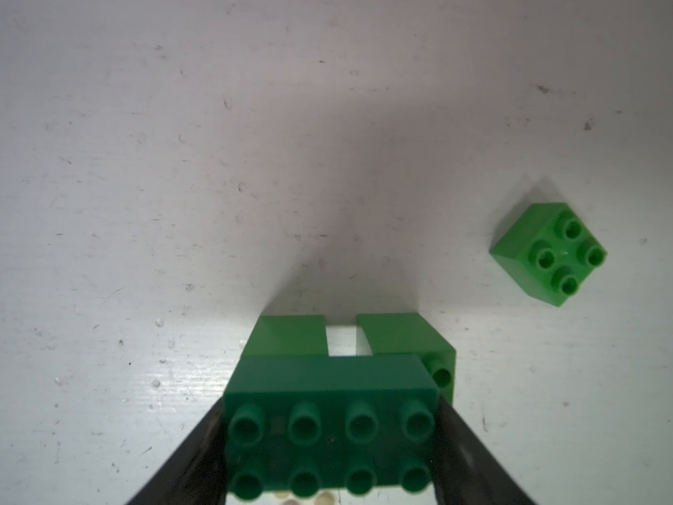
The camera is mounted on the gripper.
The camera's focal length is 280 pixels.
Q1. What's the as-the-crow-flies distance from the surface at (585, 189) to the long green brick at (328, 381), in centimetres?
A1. ~15.5 centimetres

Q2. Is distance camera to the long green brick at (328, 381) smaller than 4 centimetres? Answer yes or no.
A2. No

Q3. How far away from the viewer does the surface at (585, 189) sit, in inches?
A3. ~5.7 inches

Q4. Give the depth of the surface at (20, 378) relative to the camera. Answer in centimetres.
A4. ~12.9 centimetres

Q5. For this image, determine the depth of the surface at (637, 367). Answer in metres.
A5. ~0.161 metres

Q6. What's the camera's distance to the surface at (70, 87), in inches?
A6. ~4.5 inches

